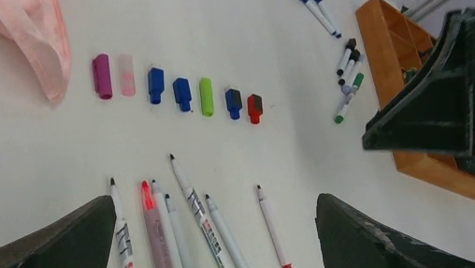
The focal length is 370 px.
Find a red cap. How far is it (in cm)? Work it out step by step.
Pixel: (254, 108)
Endpoints: (254, 94), (254, 124)
Apparent size = 124 - 94 = 30 px
Real size ~ 3.5 cm
Distance from the camera = focal length * real size / apparent size = 370 * 3.5 / 30 = 43.2 cm
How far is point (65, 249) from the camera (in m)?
0.101
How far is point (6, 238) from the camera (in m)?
0.237
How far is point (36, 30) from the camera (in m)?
0.254
